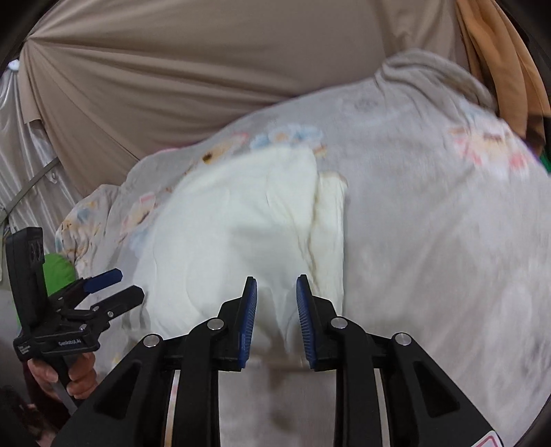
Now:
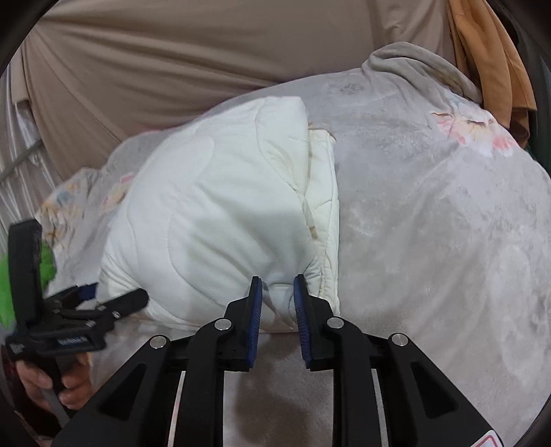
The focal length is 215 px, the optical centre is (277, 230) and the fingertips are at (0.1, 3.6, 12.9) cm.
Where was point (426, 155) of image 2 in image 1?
[440, 183]
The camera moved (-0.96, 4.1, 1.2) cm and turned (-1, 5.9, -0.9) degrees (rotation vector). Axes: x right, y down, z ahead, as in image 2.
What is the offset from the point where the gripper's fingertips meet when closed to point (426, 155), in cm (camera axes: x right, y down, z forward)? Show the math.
Match in image 1: (440, 183)
Lens distortion: too large to triangulate
Estimated depth ≈ 23.1 cm
Right of the camera ≈ 20.7 cm
Down from the camera ≈ -10.4 cm
Offset = (right, down, depth) - fingertips = (20.7, -10.4, 23.1) - (0.1, 3.6, 12.9) = (20.6, -14.0, 10.2) cm
Would the fingertips close on that exact spot? no
